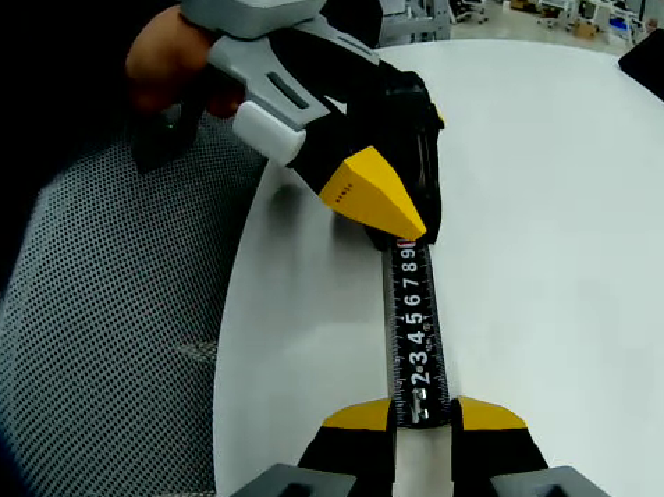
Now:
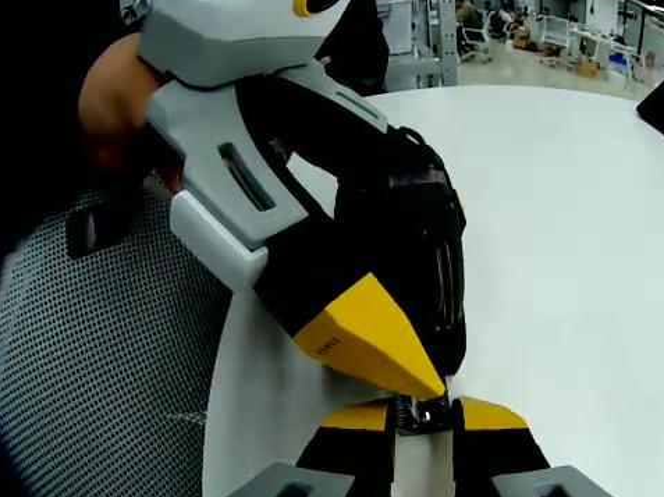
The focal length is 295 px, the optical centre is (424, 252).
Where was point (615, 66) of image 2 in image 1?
[615, 30]
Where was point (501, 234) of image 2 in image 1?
[482, 153]
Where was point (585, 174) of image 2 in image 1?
[561, 112]
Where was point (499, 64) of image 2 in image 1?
[495, 24]
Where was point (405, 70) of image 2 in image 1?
[400, 29]
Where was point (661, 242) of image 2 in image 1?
[630, 169]
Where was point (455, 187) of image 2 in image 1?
[444, 120]
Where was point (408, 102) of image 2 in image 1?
[402, 54]
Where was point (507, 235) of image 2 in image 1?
[486, 154]
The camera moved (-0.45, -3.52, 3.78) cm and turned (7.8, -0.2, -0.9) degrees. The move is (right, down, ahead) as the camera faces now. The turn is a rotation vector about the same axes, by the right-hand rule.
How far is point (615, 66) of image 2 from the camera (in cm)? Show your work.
Same point in image 1: (615, 30)
Lens distortion: too large to triangulate
Depth by eye ≈ 265.4 cm
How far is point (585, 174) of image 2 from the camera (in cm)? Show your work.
Same point in image 1: (561, 112)
Lens distortion: too large to triangulate
Depth by eye ≈ 24.6 cm
